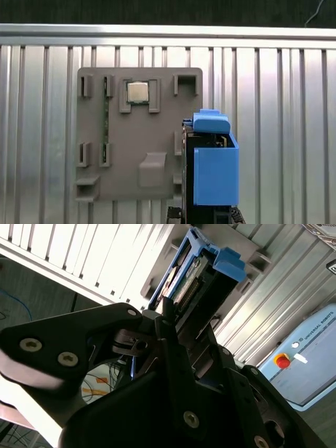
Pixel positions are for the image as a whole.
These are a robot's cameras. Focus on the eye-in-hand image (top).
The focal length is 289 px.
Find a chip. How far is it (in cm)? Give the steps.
Location: (137, 92)
Edge pixels: (138, 81), (138, 103)
Size in pixels = 103 - 81 = 22 px
Physical size ≈ 3.5 cm
Depth = focal length * physical size / size in pixels = 289 * 3.5 / 22 = 46.0 cm
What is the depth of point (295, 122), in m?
0.493
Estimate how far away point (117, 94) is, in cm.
47.1
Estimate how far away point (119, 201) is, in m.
0.471
